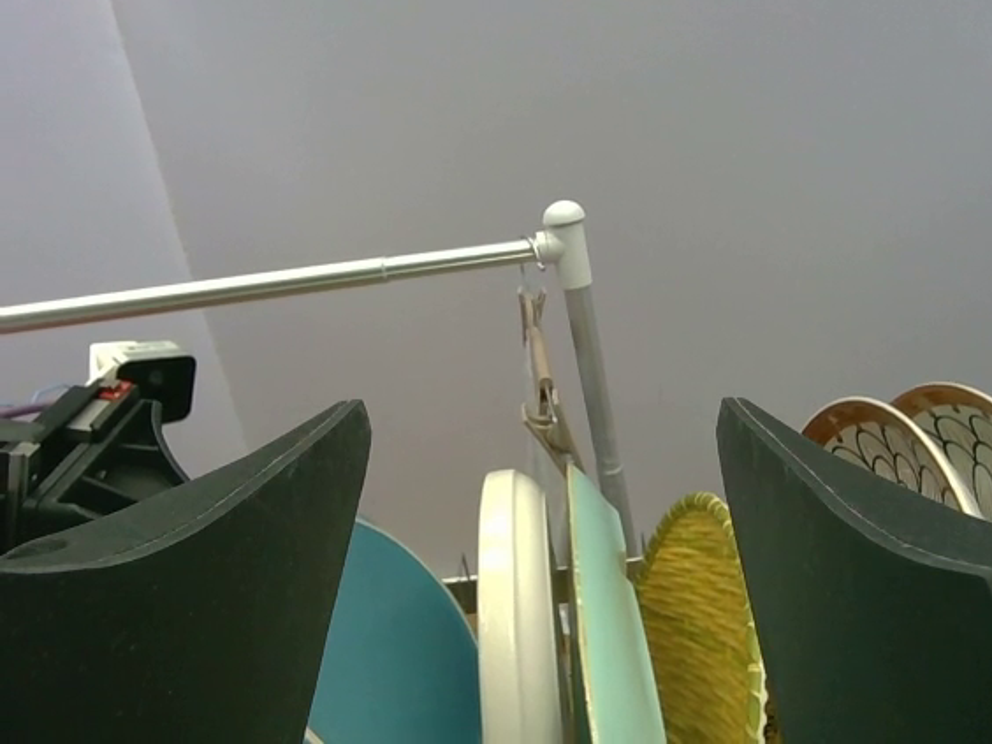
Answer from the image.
- the yellow woven plate located at <697, 616> range from camera: 35 centimeters
- the yellow woven plate located at <697, 616> left/right from fingers: Right by 7 centimeters
